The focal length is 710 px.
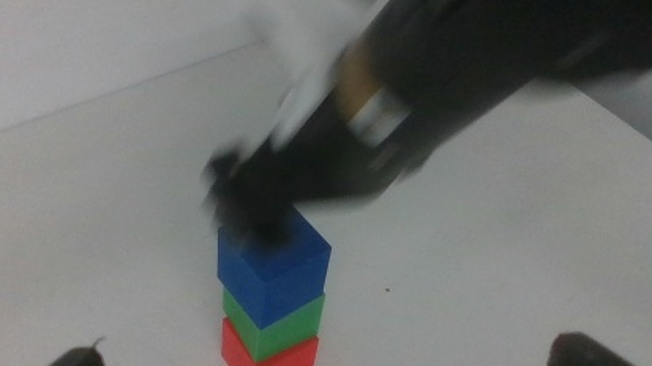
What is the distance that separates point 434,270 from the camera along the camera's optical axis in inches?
23.57

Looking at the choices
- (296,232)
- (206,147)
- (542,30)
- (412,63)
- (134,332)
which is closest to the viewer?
(542,30)

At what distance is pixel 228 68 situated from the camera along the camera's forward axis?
0.757m

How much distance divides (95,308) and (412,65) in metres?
0.407

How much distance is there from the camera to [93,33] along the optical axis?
673mm

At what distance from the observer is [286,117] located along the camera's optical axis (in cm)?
32.5

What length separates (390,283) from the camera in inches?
23.08

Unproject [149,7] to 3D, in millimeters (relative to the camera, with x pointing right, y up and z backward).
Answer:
(-170, 169, -693)

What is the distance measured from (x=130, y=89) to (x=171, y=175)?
0.130 metres

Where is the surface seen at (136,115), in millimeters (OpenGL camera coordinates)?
(-185, 66, -700)

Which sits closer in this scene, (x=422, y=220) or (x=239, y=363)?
(x=239, y=363)

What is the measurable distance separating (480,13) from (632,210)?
0.522 metres

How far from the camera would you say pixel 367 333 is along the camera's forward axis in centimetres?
55.3

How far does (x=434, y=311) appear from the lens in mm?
572

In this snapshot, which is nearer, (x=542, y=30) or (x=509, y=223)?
(x=542, y=30)

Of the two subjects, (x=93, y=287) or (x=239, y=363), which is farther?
(x=93, y=287)

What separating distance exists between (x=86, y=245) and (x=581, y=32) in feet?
1.595

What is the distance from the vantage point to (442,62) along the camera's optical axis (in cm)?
21.9

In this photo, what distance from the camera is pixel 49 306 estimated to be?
0.549 metres

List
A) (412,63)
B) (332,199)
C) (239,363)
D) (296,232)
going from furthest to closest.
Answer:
(239,363) → (296,232) → (332,199) → (412,63)

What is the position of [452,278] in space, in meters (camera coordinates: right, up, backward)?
(0.105, -0.080, -0.595)

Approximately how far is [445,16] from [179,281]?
0.415 m

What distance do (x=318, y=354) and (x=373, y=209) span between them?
156 mm
